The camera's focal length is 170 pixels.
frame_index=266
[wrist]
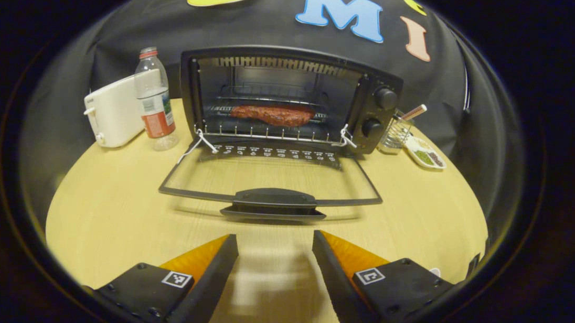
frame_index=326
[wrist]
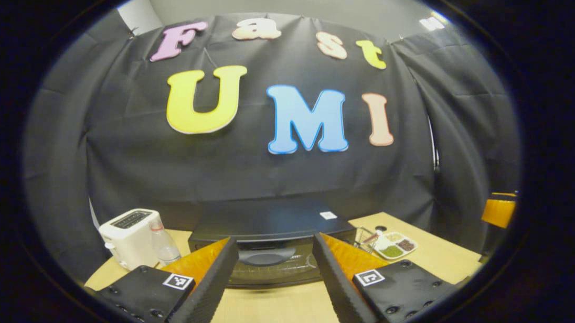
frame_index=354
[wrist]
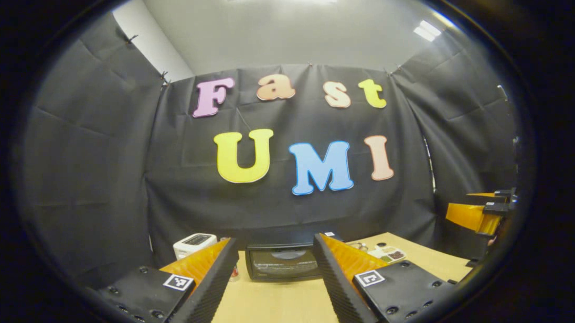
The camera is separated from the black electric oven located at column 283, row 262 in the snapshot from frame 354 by 496 mm.
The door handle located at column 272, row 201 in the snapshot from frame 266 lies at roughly 165 mm from the camera.
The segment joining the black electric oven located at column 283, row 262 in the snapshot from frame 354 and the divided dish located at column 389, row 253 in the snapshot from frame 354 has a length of 513 mm.
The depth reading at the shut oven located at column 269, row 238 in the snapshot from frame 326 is 278 mm.
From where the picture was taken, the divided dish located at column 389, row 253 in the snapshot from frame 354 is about 566 mm away.
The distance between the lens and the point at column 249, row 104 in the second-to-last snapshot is 621 mm.
